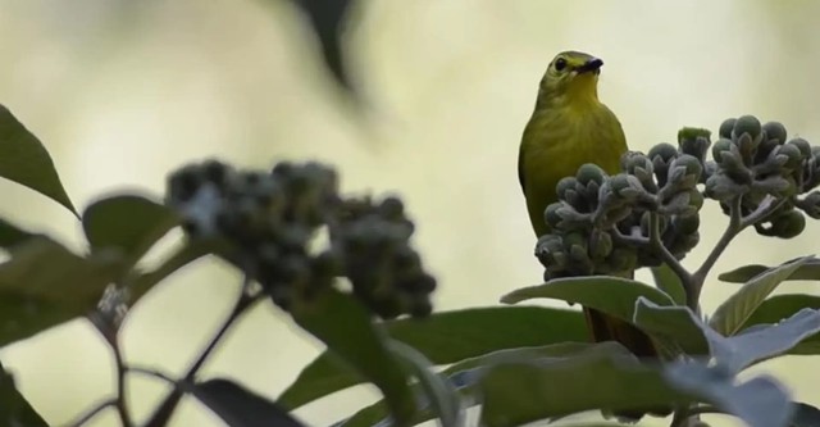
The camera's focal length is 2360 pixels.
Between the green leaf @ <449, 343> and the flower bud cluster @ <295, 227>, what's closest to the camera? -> The flower bud cluster.
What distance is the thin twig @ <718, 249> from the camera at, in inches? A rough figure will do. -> Approx. 50 in.
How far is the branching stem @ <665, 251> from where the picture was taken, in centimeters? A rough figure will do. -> Approx. 129 cm.
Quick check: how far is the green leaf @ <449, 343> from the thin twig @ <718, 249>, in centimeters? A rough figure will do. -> Approx. 16 cm.
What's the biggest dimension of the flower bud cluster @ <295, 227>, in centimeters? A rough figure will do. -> Approx. 11 cm.
